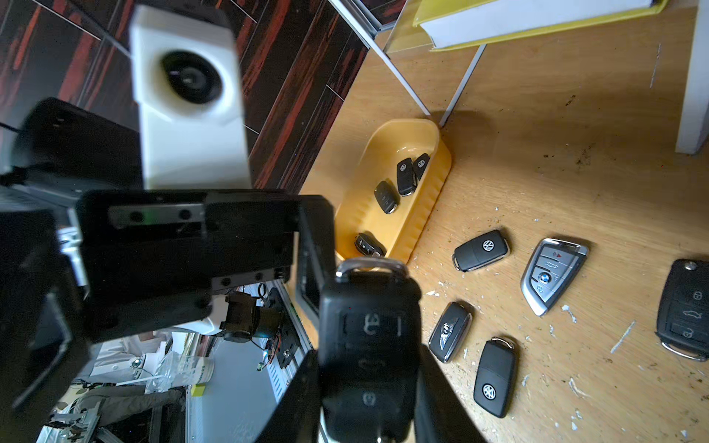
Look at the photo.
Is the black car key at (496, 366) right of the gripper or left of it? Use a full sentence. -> To line up with the black car key at (496, 366), the gripper must shift right.
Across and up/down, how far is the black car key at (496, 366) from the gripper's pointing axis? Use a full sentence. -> The sideways and vertical offset from the gripper's axis to the black car key at (496, 366) is 0.143m to the right and 0.158m down.
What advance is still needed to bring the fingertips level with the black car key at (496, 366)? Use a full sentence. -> The approach depth from the fingertips to the black car key at (496, 366) is about 0.107m.
